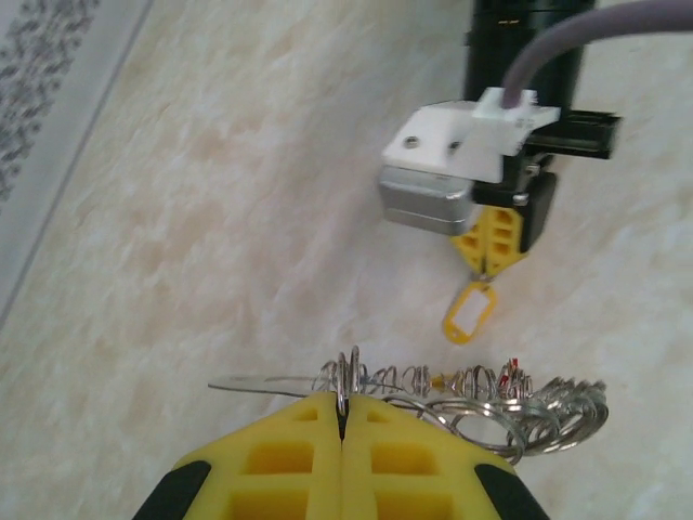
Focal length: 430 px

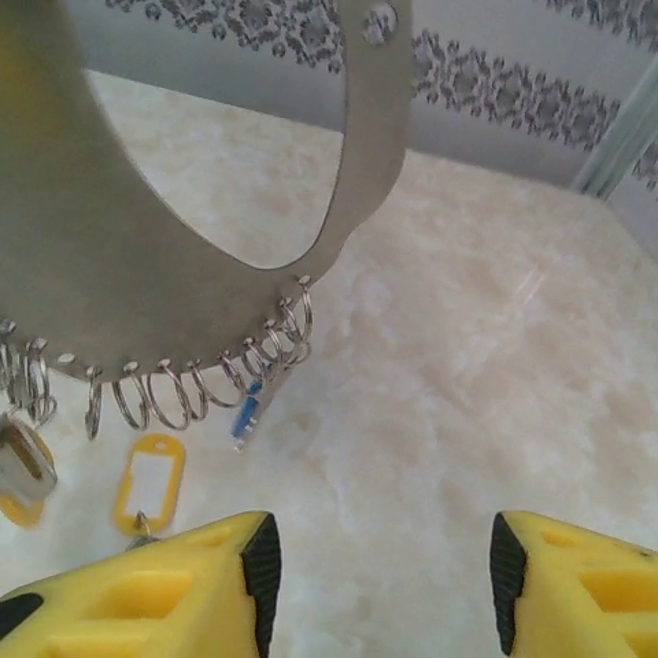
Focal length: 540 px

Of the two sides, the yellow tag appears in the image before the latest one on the right.
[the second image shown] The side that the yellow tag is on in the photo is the left.
